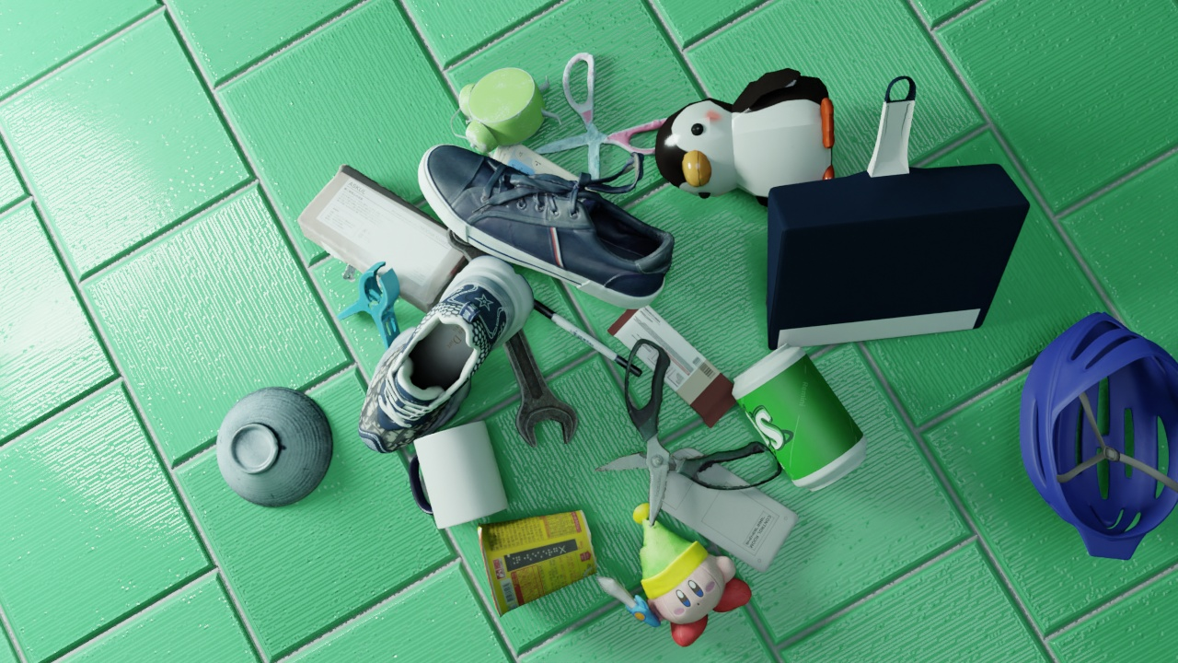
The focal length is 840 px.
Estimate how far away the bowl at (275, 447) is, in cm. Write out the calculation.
Opposite edges: (275, 387), (275, 507)
Physical size ≈ 13.3 cm
Apparent size = 507 − 387 = 120 px
Distance = focal length × physical size / apparent size = 840 × 13.3 / 120 = 93.1 cm
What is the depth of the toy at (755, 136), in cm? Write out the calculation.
Opposite edges: (660, 174), (833, 105)
Physical size ≈ 19.9 cm
Apparent size = √((833 − 660)² + (174 − 105)²) = 186 px
Distance = focal length × physical size / apparent size = 840 × 19.9 / 186 = 89.9 cm
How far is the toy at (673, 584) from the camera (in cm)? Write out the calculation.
Opposite edges: (632, 514), (751, 594)
Physical size ≈ 15.2 cm
Apparent size = √((751 − 632)² + (594 − 514)²) = 143 px
Distance = focal length × physical size / apparent size = 840 × 15.2 / 143 = 89.3 cm
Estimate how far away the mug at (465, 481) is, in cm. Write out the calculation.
Opposite edges: (441, 430), (467, 522)
Physical size ≈ 10.3 cm
Apparent size = √((467 − 441)² + (522 − 430)²) = 96 px
Distance = focal length × physical size / apparent size = 840 × 10.3 / 96 = 90.1 cm
